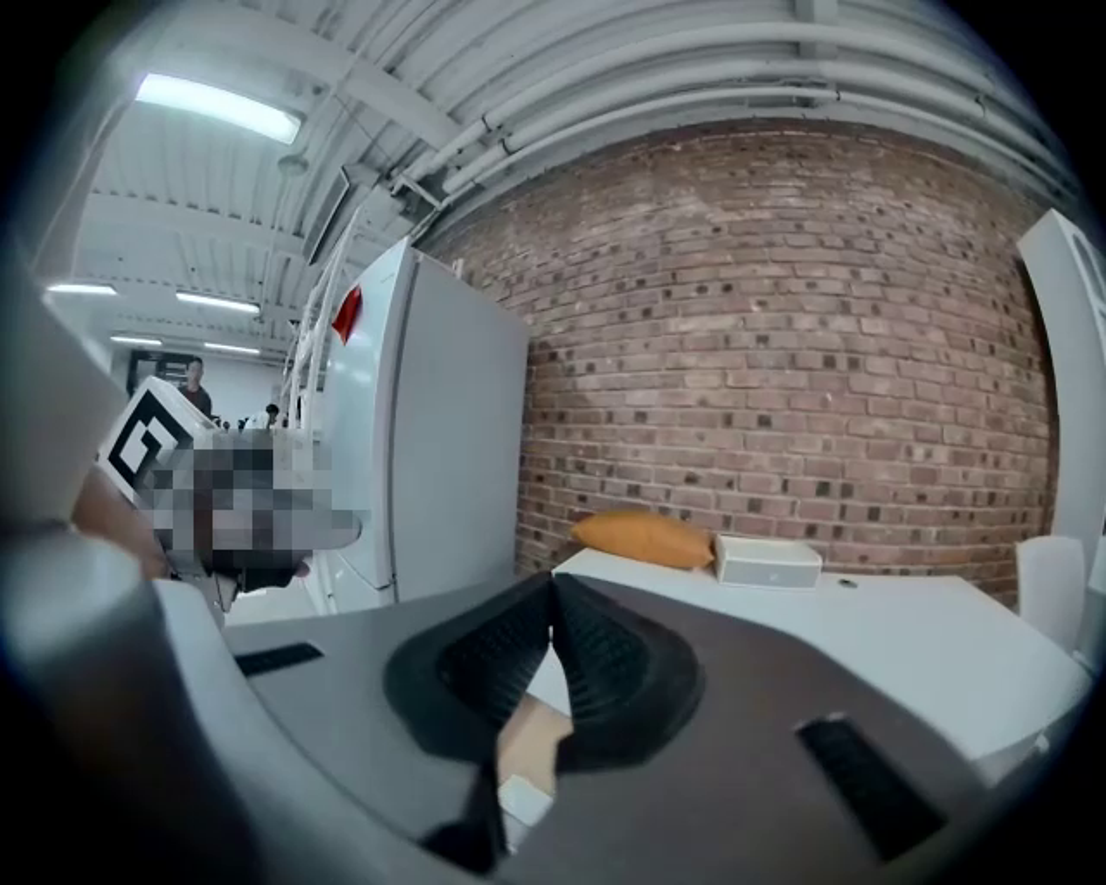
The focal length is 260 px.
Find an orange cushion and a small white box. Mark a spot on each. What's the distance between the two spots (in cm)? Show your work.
Orange cushion: pixel (643, 536), depth ≈ 62.9 cm
Small white box: pixel (743, 560), depth ≈ 49.5 cm
Offset across the image ≈ 21.0 cm
Depth offset = 62.9 - 49.5 = 13.4 cm
Total distance = sqrt(offset across the image^2 + depth offset^2) = sqrt(21.0^2 + 13.4^2) = 24.9 cm
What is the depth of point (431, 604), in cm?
7.3
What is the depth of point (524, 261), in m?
1.08
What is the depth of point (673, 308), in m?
0.75
